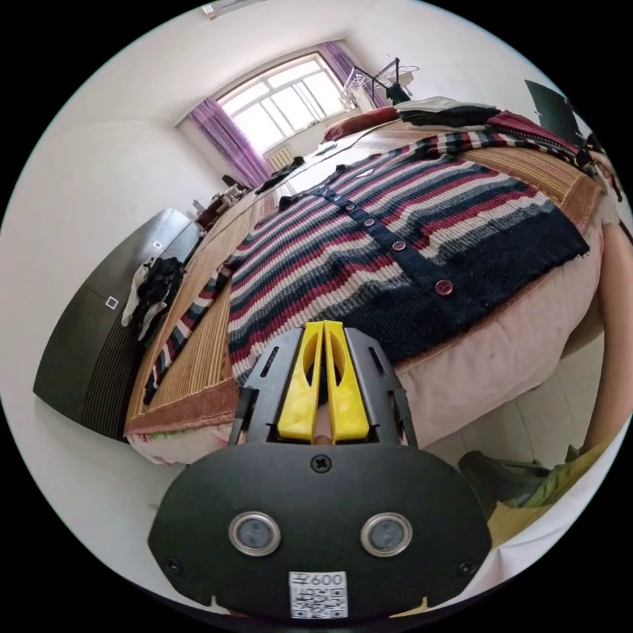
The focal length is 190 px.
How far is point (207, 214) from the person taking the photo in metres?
2.043

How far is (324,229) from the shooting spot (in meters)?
0.374

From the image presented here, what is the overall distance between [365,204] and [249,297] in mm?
337

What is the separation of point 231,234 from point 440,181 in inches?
36.38

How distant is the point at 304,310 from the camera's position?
27.2cm

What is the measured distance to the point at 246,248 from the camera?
1.884 ft

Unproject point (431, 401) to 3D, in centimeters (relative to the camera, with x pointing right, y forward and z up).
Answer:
(11.4, 15.7, -8.0)

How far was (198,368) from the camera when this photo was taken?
14.35 inches

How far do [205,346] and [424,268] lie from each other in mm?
467

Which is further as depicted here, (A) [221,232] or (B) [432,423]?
(A) [221,232]

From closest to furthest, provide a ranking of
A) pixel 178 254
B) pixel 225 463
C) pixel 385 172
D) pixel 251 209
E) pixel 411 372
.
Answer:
pixel 225 463 < pixel 411 372 < pixel 385 172 < pixel 251 209 < pixel 178 254

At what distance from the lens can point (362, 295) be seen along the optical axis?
23.1 centimetres

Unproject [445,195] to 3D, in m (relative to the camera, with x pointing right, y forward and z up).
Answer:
(0.240, 0.253, 0.238)

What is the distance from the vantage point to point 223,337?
14.96 inches

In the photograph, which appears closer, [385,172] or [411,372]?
[411,372]

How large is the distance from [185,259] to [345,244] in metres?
1.958

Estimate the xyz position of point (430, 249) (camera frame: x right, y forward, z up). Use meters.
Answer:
(0.158, 0.223, 0.101)

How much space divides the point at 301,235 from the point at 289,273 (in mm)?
136

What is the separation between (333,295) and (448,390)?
18.8 centimetres

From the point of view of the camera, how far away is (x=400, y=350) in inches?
7.36

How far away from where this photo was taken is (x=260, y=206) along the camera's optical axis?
85.6cm

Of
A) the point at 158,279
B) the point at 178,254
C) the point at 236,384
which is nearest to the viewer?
the point at 236,384
